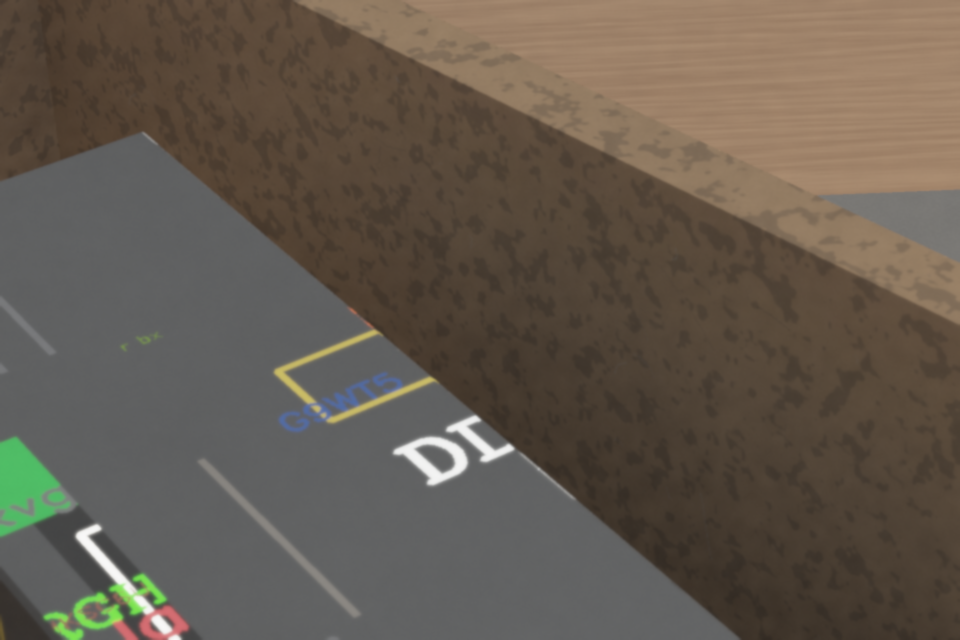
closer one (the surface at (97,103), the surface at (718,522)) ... The surface at (718,522).
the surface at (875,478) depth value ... 15.6 inches.
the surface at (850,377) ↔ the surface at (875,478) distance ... 0.6 inches.
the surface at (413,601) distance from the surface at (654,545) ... 4.6 inches.
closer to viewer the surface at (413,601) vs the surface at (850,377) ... The surface at (413,601).
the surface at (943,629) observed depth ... 15.7 inches.
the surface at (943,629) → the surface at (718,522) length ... 1.7 inches.
